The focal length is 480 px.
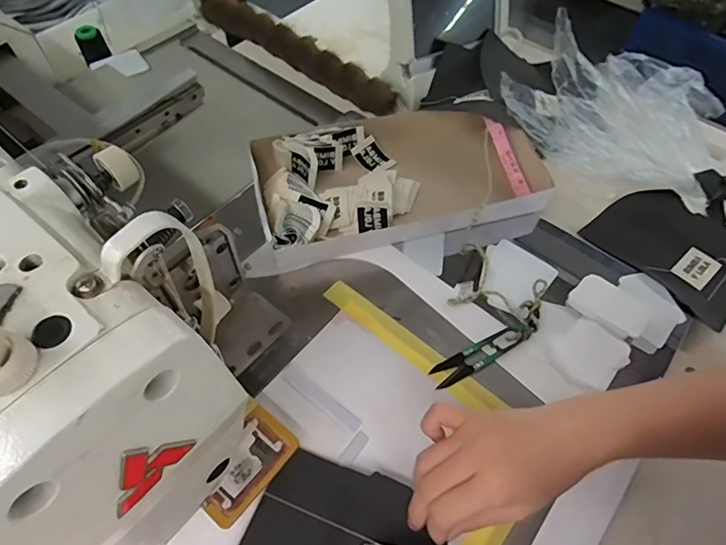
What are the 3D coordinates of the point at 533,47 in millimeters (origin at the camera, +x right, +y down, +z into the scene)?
(246, -323, 688)

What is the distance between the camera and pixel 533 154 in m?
0.539

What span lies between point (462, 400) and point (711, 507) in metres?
0.217

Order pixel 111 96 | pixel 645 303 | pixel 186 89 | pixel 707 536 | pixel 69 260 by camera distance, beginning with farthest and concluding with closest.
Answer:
pixel 111 96, pixel 186 89, pixel 645 303, pixel 707 536, pixel 69 260

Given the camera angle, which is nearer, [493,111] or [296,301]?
[296,301]

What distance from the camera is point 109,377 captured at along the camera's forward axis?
159 millimetres

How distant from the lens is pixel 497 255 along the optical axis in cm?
50.8

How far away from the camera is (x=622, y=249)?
52.7 centimetres

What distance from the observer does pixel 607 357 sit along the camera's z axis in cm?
44.7

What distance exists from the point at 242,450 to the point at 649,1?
7.358ft

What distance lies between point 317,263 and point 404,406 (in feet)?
0.548

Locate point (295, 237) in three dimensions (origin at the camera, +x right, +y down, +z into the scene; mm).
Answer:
(-66, -35, 469)

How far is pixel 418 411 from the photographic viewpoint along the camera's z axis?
410 mm

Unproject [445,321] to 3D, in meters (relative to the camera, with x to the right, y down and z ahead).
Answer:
(0.079, 0.047, 0.460)

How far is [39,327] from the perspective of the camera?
0.539ft

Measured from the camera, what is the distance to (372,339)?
1.461ft

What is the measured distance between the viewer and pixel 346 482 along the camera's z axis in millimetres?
368

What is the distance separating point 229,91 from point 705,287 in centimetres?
62.6

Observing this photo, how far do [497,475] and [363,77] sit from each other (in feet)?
1.656

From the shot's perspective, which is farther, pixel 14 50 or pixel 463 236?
pixel 14 50

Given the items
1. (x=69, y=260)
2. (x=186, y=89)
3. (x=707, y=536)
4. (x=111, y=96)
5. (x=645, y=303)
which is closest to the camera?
(x=69, y=260)

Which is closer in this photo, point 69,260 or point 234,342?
point 69,260

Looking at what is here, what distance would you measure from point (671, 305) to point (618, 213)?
126 mm
